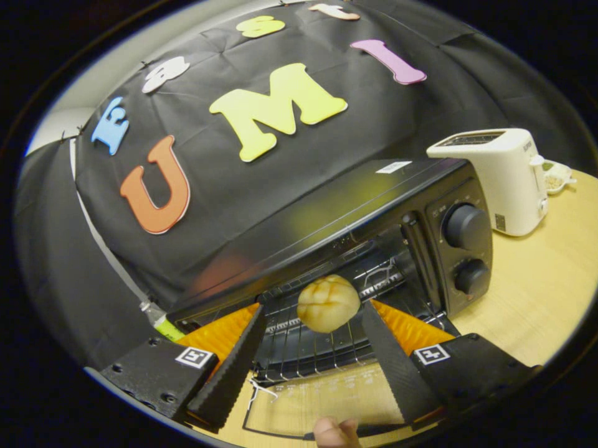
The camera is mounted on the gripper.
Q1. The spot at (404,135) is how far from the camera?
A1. around 0.456 meters

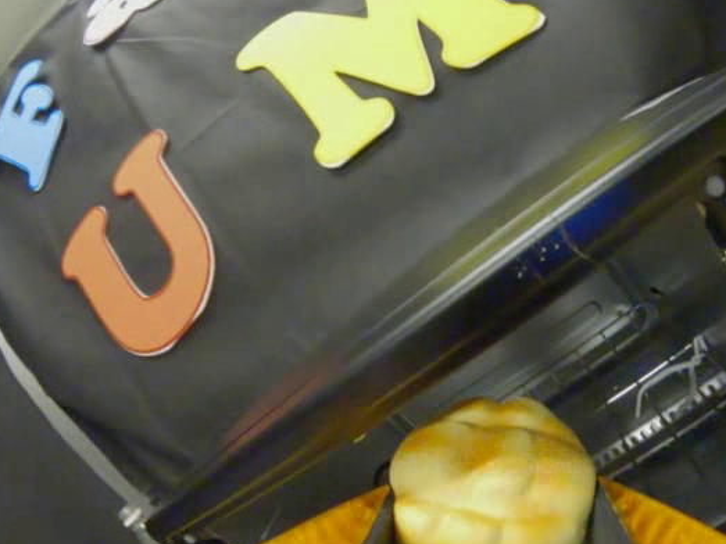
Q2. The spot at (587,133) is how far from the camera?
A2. around 0.426 meters

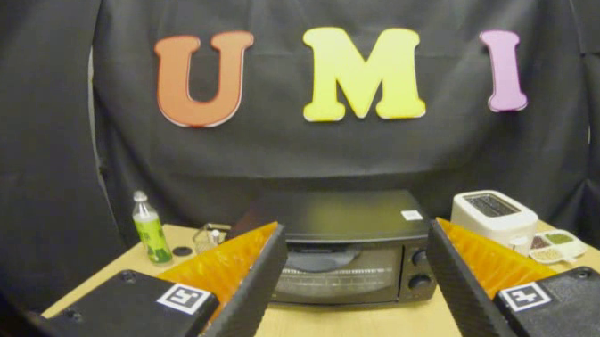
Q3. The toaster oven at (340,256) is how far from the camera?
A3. around 0.380 meters

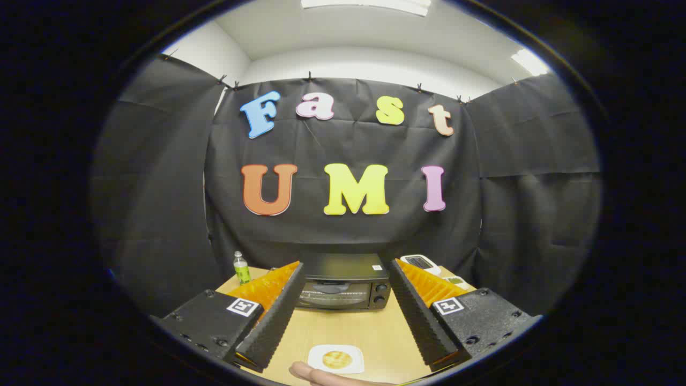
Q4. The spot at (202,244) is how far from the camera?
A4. around 0.713 meters

